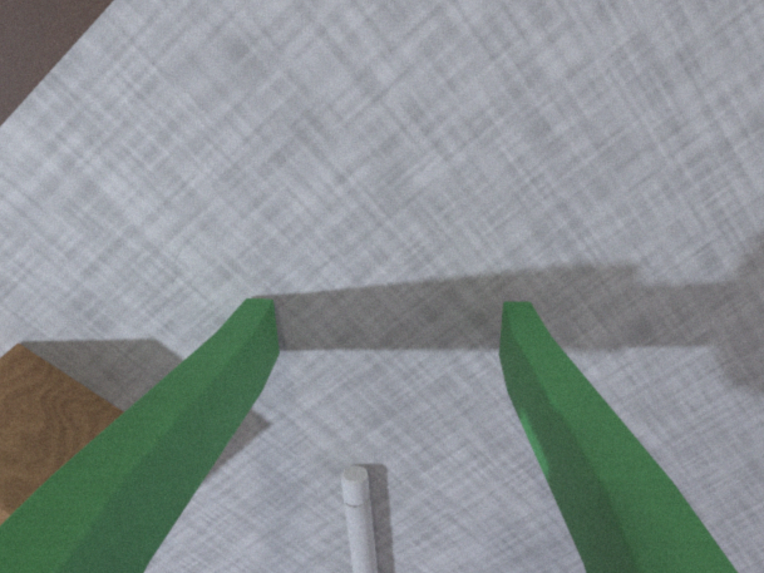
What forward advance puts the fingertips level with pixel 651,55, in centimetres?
0.5 cm.
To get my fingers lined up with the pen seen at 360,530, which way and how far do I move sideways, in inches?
0.5 in to the left.
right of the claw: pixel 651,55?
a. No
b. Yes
b
